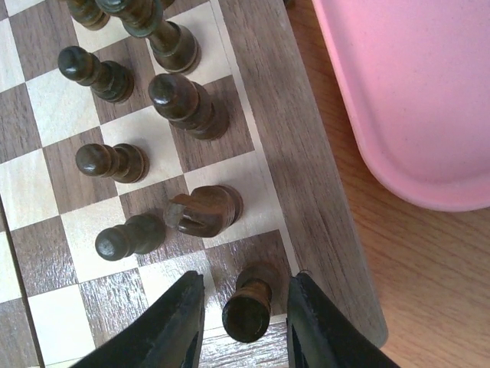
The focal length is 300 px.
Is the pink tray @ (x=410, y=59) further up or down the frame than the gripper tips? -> up
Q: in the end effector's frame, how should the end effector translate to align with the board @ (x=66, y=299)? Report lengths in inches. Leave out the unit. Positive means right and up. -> [-3.1, -1.2]
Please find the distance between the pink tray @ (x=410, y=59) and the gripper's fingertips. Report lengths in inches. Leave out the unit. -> 4.4
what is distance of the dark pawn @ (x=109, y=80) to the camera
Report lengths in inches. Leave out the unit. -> 4.4
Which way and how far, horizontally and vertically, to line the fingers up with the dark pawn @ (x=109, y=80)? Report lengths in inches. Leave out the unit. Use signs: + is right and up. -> [-2.1, 2.3]
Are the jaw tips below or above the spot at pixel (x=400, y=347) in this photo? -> above
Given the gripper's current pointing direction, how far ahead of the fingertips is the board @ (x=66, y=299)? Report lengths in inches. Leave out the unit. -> 0.9
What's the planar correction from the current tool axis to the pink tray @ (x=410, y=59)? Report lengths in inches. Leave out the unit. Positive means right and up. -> [2.6, 2.6]
